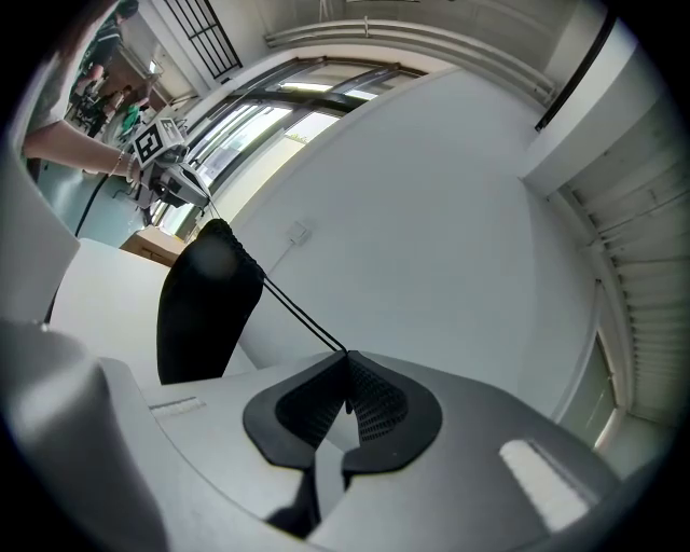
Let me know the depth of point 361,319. ~61.5 cm
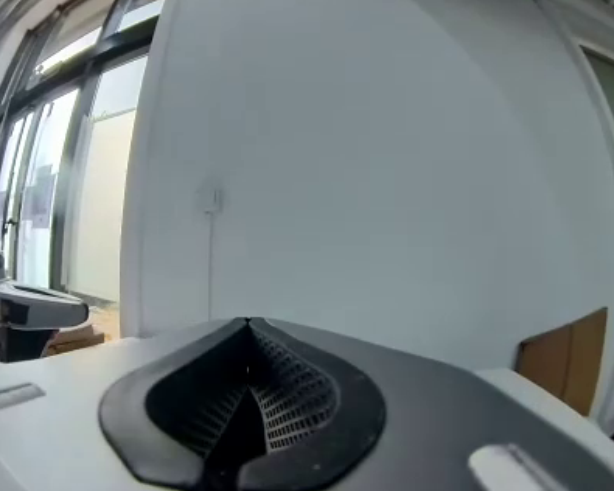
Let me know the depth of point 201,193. ~73.6 cm
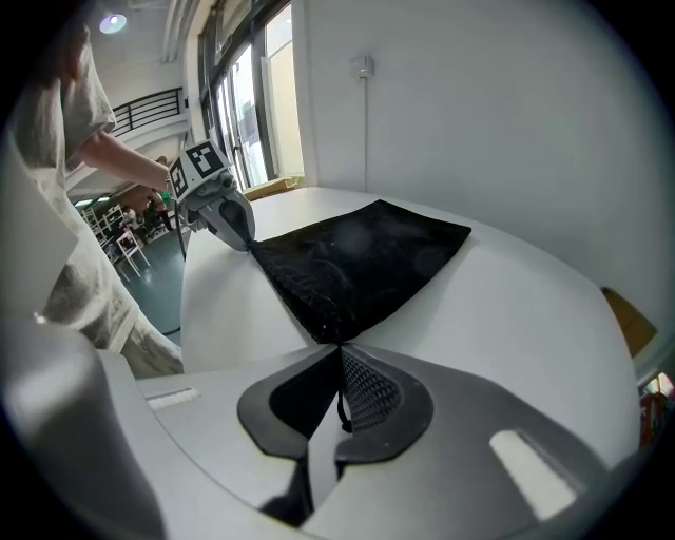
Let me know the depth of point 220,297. ~18.6 cm
